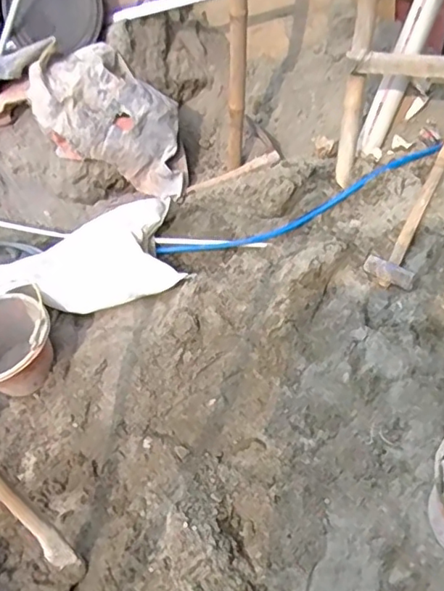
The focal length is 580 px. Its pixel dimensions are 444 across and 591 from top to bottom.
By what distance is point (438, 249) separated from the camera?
5.759 feet

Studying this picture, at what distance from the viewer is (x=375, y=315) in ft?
5.66

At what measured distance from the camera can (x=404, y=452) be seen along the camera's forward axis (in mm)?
1468

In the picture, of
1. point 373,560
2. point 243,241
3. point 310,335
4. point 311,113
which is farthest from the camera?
point 311,113

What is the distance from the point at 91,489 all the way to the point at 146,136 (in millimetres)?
1285

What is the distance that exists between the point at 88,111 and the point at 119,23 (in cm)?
36.7

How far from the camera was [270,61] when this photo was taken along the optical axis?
244.9cm

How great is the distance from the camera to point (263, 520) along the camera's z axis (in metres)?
1.41

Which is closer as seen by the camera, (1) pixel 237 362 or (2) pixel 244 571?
(2) pixel 244 571

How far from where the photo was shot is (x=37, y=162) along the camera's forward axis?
2189mm

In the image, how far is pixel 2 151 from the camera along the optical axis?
218.9 centimetres

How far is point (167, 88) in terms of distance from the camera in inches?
93.92

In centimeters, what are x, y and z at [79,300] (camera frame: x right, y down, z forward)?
(-45.1, 1.5, 185.4)

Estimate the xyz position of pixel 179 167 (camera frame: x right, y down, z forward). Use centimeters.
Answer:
(-16.5, -49.7, 224.0)

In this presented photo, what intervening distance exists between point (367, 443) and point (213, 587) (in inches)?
20.36

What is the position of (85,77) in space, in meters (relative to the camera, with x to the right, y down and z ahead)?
(-0.489, -0.782, 2.055)

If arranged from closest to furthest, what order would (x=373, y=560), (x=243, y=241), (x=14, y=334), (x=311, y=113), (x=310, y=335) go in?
(x=373, y=560), (x=310, y=335), (x=14, y=334), (x=243, y=241), (x=311, y=113)

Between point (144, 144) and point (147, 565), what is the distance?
58.05 inches

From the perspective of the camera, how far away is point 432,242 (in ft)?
5.70

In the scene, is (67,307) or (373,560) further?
(67,307)

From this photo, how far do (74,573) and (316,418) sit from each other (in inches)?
27.79

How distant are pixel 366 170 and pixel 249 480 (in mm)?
1114

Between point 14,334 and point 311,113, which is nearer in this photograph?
point 14,334
